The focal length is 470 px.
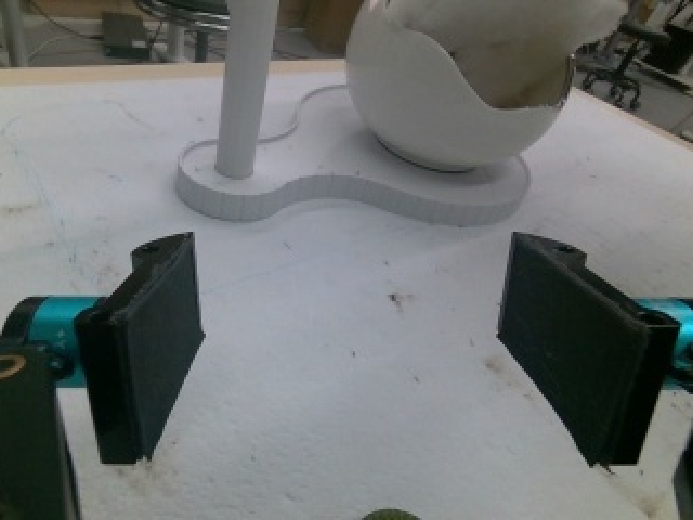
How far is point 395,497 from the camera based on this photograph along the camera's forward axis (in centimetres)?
15.1

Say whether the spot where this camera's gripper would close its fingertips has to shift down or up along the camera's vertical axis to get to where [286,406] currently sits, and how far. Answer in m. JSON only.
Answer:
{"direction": "down", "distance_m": 0.044}

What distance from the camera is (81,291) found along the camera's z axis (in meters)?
0.176

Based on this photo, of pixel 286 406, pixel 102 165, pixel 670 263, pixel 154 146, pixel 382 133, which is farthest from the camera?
pixel 670 263

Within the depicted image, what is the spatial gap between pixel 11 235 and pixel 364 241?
0.164 m

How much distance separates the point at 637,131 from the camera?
0.551m

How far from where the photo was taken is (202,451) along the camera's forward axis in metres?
0.144

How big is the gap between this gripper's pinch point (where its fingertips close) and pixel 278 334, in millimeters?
82

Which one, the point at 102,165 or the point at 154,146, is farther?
the point at 154,146

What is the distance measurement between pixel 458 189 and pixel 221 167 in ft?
0.471

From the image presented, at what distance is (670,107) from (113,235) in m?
4.172

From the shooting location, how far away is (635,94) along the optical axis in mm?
3391

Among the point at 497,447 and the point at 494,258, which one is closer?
the point at 497,447

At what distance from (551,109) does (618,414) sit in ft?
0.752

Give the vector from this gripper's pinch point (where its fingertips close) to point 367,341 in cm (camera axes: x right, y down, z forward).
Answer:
(0.8, 2.6, 8.4)

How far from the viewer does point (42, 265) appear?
180 mm

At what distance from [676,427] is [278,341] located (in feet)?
0.568

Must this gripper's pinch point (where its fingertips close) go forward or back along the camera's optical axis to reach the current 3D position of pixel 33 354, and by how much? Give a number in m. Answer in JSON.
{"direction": "back", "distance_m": 0.048}

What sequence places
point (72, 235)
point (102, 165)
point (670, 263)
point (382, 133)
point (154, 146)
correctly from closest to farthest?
point (72, 235)
point (102, 165)
point (154, 146)
point (382, 133)
point (670, 263)

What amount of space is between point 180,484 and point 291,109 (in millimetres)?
257

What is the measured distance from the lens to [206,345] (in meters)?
0.174

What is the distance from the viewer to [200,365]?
0.167m

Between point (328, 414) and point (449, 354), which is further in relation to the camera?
point (449, 354)

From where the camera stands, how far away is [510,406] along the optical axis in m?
0.193

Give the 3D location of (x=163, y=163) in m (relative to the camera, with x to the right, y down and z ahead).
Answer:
(-0.103, -0.054, 0.256)

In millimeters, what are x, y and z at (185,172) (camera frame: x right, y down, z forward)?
(-81, -44, 231)

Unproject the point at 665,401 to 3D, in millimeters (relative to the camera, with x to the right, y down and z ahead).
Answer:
(142, 64, 221)
